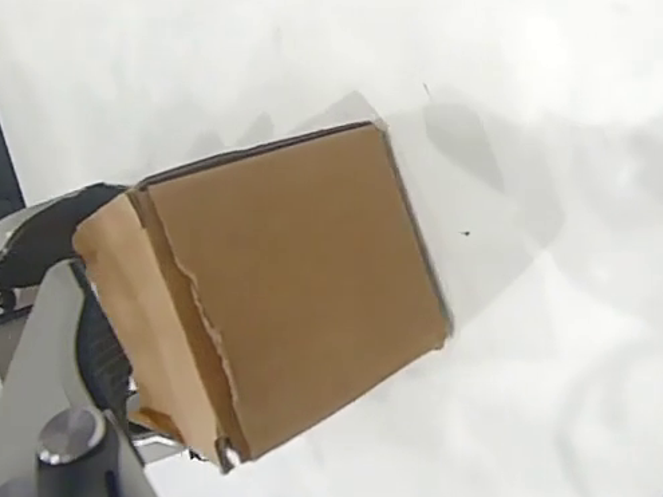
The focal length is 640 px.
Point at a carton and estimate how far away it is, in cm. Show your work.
Location: (292, 283)
Endpoints: (218, 155), (314, 425)
Apparent span = √((314 - 218)² + (425 - 155)²) = 287 px
Real span ≈ 8.4 cm
Depth = focal length × real span / apparent span = 640 × 8.4 / 287 = 18.7 cm
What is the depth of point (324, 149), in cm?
19.5
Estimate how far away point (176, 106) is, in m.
0.314
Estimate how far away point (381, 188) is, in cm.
20.7
